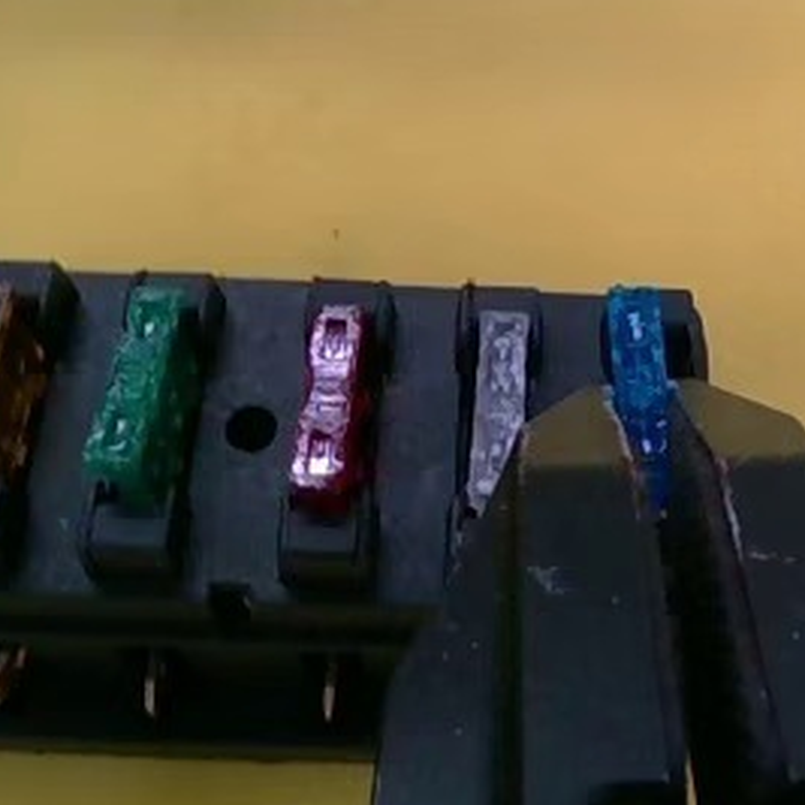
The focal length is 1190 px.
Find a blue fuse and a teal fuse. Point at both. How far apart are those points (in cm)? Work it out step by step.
Blue fuse: pixel (637, 339), depth ≈ 11.4 cm
Teal fuse: pixel (134, 447), depth ≈ 10.6 cm
Gap across the image ≈ 4.7 cm
Depth gap = 11.4 − 10.6 = 0.8 cm
Distance = √(gap across the image² + depth gap²) = √(4.7² + 0.8²) = 4.8 cm
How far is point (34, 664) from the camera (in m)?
0.121
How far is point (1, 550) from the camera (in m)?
0.108
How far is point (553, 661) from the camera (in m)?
0.064
